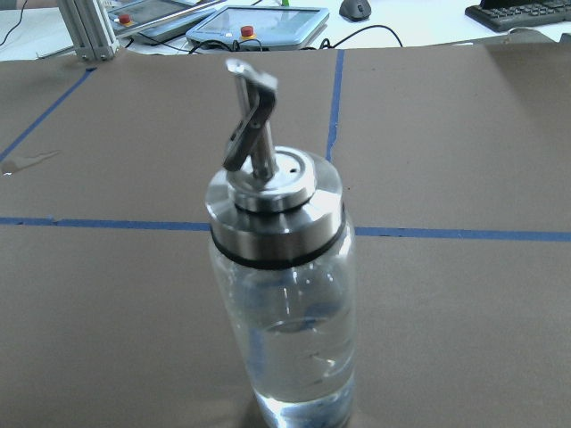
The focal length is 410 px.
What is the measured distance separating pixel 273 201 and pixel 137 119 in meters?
0.461

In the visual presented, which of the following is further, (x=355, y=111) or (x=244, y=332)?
(x=355, y=111)

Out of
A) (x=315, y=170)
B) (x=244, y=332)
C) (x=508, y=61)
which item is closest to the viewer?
(x=315, y=170)

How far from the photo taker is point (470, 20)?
38.17 inches

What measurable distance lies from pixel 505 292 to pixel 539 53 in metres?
0.455

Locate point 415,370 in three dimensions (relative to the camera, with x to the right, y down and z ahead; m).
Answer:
(0.083, 0.102, 0.266)

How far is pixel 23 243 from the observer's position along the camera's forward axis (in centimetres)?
38.3

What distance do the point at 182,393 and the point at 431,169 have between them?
0.306 m

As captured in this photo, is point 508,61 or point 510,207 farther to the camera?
point 508,61

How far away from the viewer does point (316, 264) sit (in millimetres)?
148

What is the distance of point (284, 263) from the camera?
0.143 meters

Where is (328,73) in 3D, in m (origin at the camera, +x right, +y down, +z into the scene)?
(0.061, -0.201, 0.597)

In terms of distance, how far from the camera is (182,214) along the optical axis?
396mm

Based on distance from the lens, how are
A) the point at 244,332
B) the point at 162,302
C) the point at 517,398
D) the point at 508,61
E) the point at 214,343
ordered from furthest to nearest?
the point at 508,61 → the point at 162,302 → the point at 214,343 → the point at 517,398 → the point at 244,332

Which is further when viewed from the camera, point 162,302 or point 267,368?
point 162,302

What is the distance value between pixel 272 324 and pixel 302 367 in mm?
37

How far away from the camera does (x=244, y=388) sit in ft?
0.874

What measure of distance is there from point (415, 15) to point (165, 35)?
617 millimetres

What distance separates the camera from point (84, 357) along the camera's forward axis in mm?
292

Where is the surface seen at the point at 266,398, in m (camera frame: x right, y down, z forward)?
(-0.010, 0.095, 0.211)

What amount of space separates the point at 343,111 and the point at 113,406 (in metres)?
0.398

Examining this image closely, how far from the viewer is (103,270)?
35.1 centimetres

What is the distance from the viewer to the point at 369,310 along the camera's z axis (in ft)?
0.990
